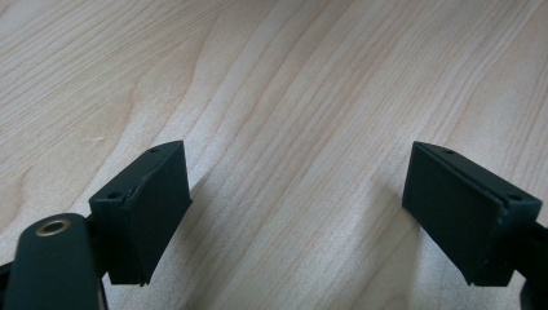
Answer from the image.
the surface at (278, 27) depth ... 14.0 cm
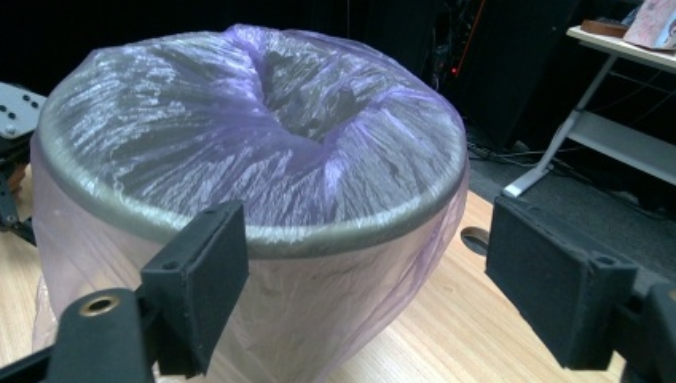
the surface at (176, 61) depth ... 20.3 cm
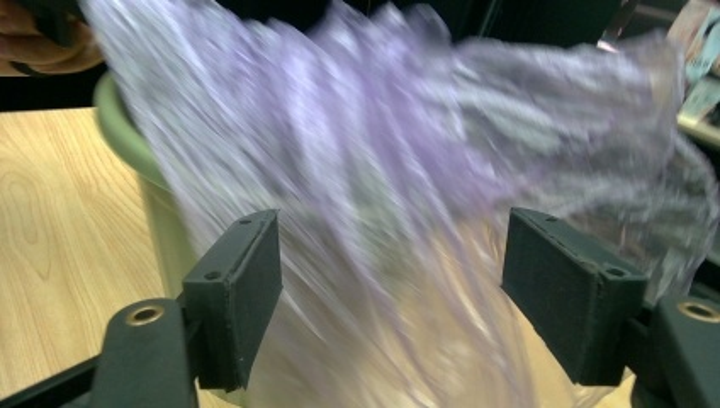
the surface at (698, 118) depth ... 116.9 cm
